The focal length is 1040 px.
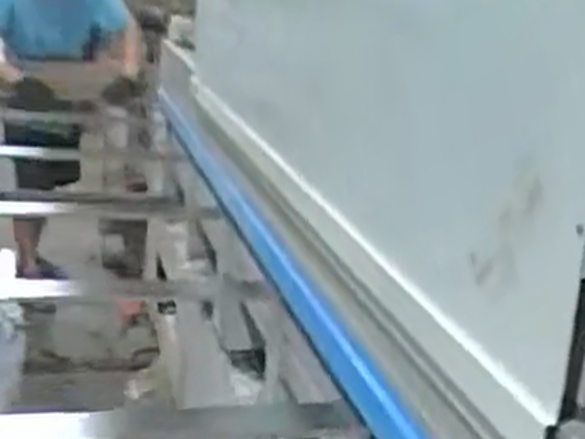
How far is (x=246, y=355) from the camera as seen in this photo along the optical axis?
2449 millimetres

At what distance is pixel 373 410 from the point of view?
181.2 centimetres

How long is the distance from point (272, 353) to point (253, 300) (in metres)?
0.176

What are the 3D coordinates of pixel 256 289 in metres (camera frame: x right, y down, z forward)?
(-0.073, 0.142, 2.134)

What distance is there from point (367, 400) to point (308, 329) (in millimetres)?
247

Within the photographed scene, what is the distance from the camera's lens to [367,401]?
1842 mm

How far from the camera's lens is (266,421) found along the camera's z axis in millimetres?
1435

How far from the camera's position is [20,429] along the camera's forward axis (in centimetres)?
131.5

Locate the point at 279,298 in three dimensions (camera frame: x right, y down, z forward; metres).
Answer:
(-0.026, 0.155, 2.035)

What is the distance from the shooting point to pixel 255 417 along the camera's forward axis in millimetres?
1449

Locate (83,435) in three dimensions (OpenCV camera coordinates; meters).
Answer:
(-0.265, 0.275, 1.346)

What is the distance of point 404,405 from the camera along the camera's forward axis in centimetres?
145.8

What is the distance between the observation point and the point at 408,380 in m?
1.400

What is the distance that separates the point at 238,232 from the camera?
2.966 meters
